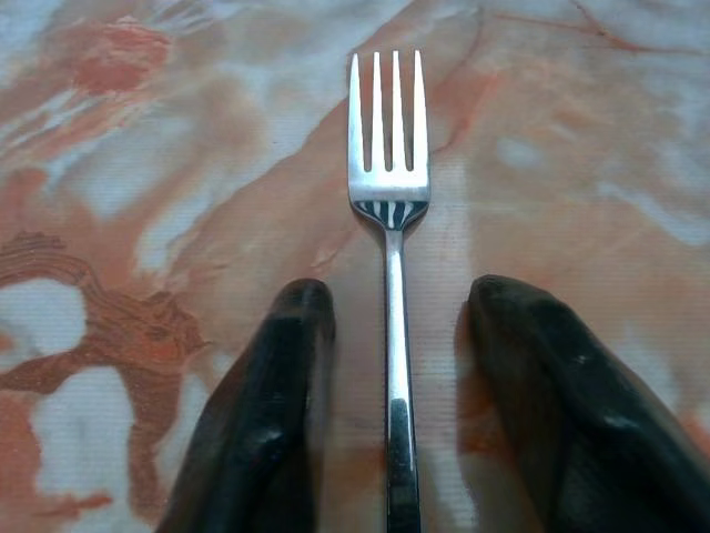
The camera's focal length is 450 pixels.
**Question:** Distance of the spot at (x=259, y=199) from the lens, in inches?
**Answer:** 5.2 inches

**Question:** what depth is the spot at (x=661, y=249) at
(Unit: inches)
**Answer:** 4.6 inches

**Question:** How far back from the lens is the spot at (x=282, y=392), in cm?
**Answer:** 6.8 centimeters

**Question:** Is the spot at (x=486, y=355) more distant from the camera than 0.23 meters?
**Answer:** No

